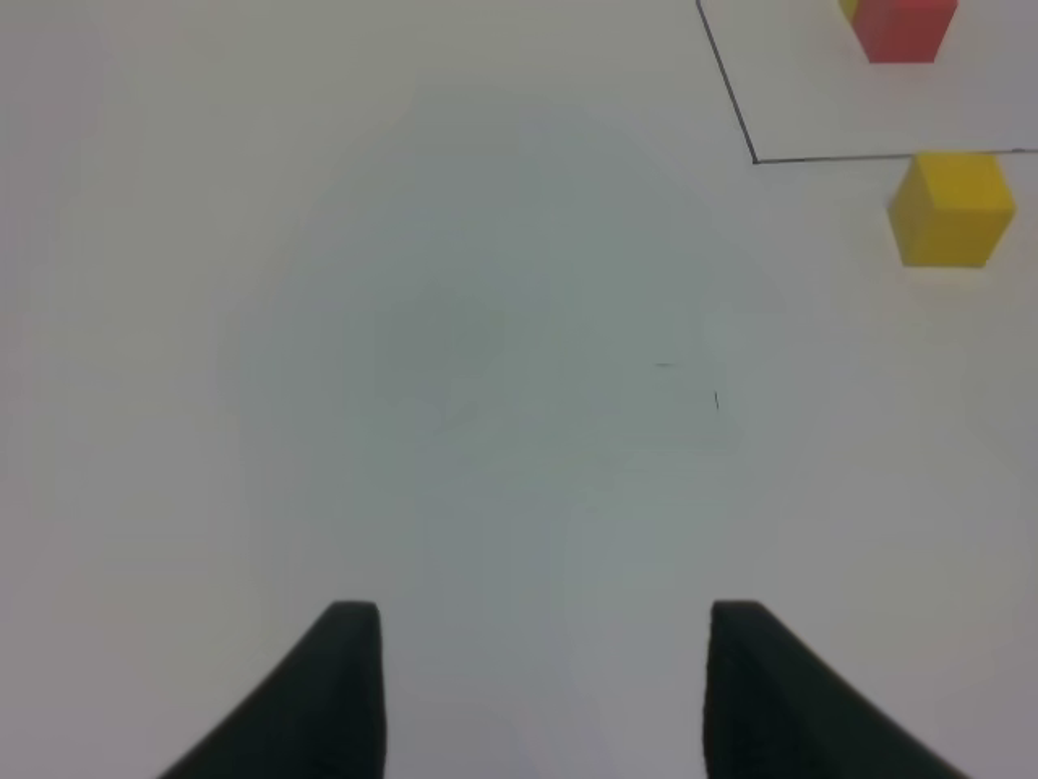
Not the length, the width: how wide is the yellow cube at x=952, y=210? Roughly is fine. Tell me briefly.
The yellow cube at x=952, y=210: about 5 centimetres.

